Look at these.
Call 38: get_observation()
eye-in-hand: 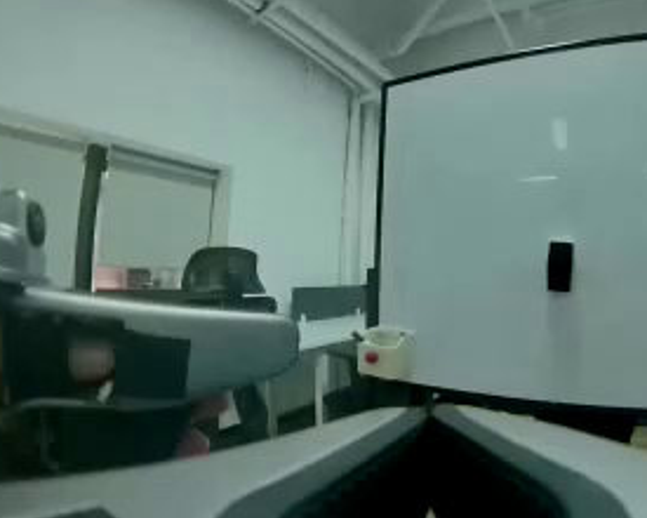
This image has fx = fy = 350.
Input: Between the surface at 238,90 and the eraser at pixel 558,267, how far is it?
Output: Roughly 7.7 feet
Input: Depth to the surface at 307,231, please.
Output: Roughly 9.3 feet
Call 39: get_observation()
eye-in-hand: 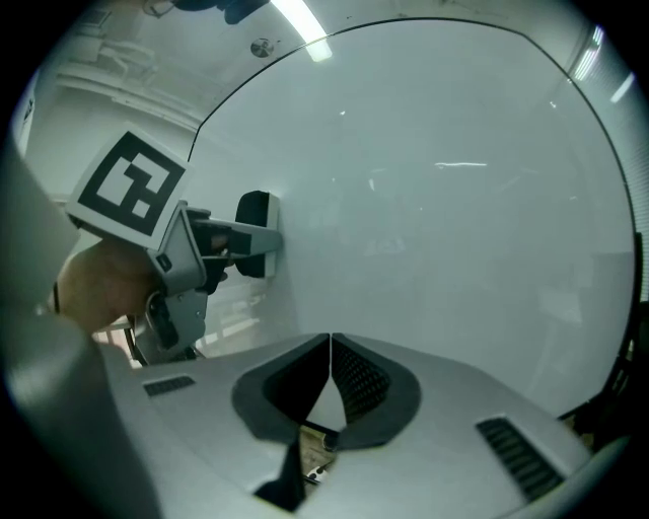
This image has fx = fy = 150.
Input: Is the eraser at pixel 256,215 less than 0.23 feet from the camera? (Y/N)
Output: N
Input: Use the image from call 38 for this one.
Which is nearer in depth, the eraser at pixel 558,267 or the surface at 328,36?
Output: The eraser at pixel 558,267
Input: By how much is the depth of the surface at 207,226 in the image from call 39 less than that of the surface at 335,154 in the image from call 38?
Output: 9.4 feet
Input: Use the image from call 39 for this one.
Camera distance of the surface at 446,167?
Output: Roughly 0.4 feet
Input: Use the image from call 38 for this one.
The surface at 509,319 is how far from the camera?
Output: Roughly 2.4 feet
